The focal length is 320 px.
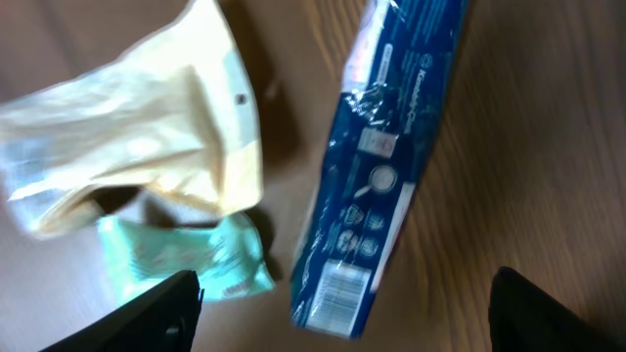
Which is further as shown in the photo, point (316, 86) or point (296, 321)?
point (316, 86)

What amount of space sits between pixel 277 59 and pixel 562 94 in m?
0.248

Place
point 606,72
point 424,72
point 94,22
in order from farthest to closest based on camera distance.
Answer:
point 606,72 > point 94,22 > point 424,72

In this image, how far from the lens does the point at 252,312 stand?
0.287 meters

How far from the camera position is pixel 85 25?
0.250 metres

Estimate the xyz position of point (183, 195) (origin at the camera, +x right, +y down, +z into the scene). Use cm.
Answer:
(-9.3, 1.3, 22.4)

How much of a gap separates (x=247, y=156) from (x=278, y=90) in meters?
0.076

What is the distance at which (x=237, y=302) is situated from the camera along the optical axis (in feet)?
0.934

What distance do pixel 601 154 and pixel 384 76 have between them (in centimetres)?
23.3

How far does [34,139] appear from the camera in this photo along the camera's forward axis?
0.235 metres

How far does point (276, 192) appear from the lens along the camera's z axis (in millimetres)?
274

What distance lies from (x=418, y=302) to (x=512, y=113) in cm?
18.8

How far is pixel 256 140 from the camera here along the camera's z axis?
215mm

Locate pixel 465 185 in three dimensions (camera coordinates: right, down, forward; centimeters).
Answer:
(13.2, 0.8, 28.0)

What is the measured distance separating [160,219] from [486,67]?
0.306m

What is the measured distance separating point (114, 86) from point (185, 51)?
0.067 metres

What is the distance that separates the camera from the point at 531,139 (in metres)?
0.277

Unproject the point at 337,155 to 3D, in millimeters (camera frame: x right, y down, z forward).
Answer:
(14, -13, 205)

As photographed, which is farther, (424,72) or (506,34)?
(506,34)

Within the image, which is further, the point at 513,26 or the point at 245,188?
the point at 513,26

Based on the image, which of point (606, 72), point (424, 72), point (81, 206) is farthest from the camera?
point (606, 72)

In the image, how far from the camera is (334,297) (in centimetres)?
20.9

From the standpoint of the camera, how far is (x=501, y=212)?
0.933 feet
